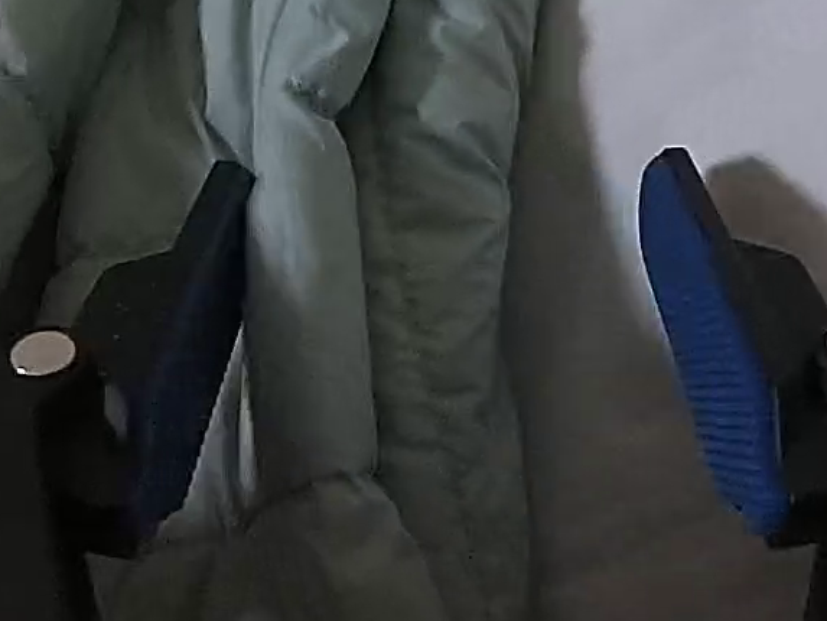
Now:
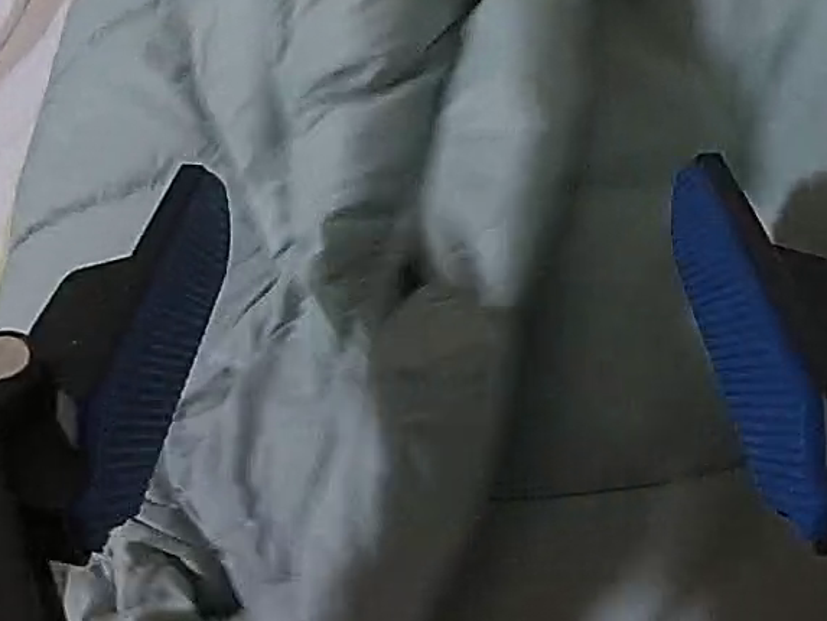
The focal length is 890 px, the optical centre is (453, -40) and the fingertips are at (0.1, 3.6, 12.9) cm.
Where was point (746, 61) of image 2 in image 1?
[230, 135]
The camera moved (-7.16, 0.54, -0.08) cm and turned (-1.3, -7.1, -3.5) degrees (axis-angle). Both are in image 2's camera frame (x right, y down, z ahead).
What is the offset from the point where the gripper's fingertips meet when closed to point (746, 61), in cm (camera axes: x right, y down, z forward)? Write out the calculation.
Match in image 1: (230, 135)
Lens distortion: small
With the camera's turn undone = (230, 135) rotated by (1.3, 7.1, 3.5) degrees = (336, 100)
Shift in x = 336 - 746 = -410 px
Pixels from centre = 336 - 453 = -117 px
Depth = (focal length * move right - pixels from centre * move ahead) / shift = (890 * (-7.16) - (-117) * (-0.08)) / (-410) = (-6372.4 - 9.36) / (-410) = -6381.76 / (-410) = 15.6 cm
Right of the camera: about 5.4 cm
Down from the camera: about 1.8 cm
Offset = (right, down, depth) - fingertips = (5.4, 1.8, 15.6) - (0.1, 3.6, 12.9) = (5.3, -1.8, 2.7) cm
Between the fingers? no
